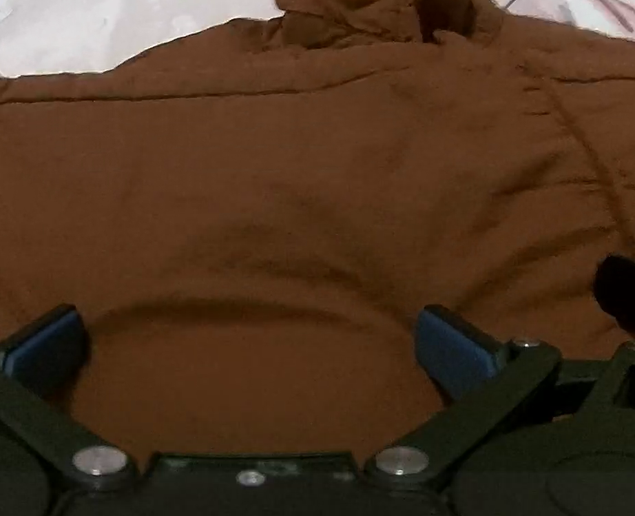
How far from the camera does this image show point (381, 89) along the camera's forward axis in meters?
0.206

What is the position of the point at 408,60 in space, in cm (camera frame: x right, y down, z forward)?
(4.4, -8.9, 22.1)

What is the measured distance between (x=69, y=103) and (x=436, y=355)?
7.29 inches

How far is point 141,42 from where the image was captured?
1.060 ft

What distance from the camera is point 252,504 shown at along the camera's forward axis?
56 millimetres

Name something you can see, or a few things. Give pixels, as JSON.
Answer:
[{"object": "large brown garment", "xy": [242, 165]}]

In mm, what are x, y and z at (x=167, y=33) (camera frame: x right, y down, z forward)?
(-106, -159, 330)

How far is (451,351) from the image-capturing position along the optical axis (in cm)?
12.1

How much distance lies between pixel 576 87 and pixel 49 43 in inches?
14.09

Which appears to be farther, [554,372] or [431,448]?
[554,372]

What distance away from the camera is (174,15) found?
347 millimetres

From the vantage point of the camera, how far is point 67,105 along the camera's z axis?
0.203m

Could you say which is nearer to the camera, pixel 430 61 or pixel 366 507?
pixel 366 507

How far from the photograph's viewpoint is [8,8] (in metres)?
0.379

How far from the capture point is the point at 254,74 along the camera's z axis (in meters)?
0.214

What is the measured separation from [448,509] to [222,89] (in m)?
0.192

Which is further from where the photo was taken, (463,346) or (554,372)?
(463,346)

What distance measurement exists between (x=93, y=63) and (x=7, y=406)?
0.306m
